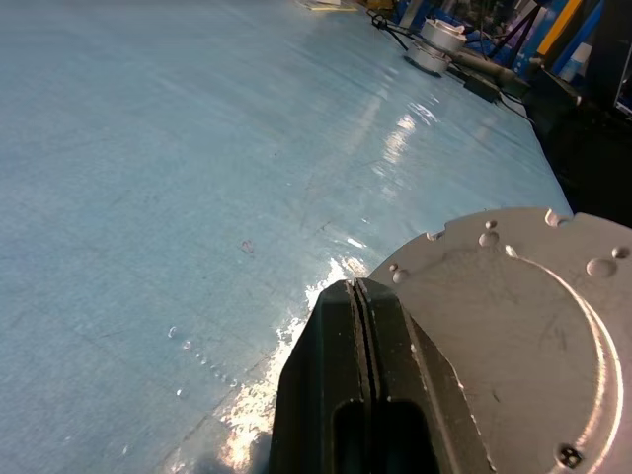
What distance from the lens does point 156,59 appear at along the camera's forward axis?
29.8 centimetres

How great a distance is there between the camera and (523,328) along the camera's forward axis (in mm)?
87

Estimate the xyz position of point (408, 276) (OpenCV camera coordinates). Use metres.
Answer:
(0.026, 0.009, 0.114)

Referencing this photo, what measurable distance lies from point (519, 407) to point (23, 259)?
0.17m

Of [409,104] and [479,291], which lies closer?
[479,291]

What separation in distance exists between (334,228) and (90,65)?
0.20 meters

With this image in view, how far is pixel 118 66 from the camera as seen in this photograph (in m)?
0.27

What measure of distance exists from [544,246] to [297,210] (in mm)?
155

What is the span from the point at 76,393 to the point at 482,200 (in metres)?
0.35

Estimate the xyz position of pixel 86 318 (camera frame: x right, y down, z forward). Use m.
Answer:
(-0.083, 0.026, 0.138)

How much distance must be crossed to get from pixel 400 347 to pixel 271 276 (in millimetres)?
126

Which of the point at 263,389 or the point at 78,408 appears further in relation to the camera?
the point at 263,389

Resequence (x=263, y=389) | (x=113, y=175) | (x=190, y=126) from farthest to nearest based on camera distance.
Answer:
(x=190, y=126)
(x=113, y=175)
(x=263, y=389)

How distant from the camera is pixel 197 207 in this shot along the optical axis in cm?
20.1

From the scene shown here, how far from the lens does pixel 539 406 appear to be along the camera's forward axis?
0.248ft

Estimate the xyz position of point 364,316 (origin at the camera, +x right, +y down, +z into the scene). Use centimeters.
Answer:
(0.9, 1.4, 7.8)

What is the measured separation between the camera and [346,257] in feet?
0.73

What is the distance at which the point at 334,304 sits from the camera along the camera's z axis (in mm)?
82

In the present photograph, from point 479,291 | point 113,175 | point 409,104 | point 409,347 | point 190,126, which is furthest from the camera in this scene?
point 409,104

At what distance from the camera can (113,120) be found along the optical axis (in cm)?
22.3

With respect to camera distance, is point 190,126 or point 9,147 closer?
point 9,147

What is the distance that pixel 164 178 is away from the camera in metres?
0.21
